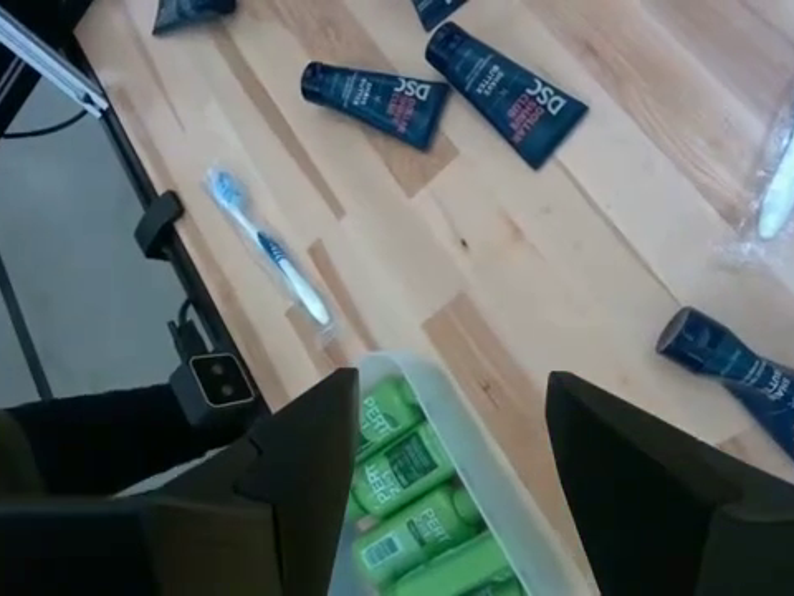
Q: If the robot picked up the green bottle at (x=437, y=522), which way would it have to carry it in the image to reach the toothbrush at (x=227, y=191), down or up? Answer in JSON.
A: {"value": "up"}
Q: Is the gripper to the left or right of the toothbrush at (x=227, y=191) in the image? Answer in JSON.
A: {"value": "right"}
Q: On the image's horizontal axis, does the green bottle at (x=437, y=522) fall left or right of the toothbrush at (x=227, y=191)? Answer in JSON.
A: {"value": "right"}
